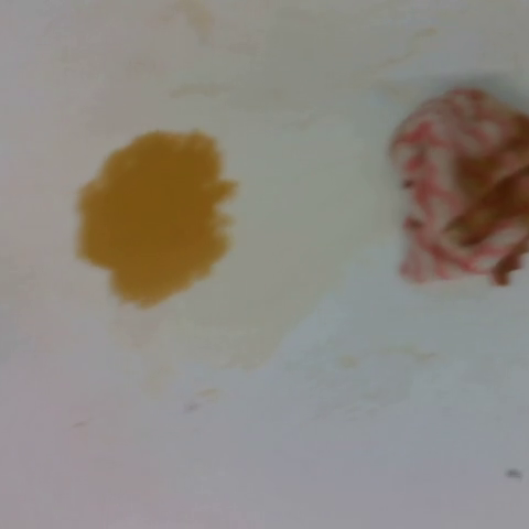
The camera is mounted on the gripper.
Q1. Which way should the gripper drift, right or left, to bump into the brown spill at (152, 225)?
A1. left

Q2. Pulling the brown spill to centre it in the picture: is the trailing edge its right or left side?
A2. left

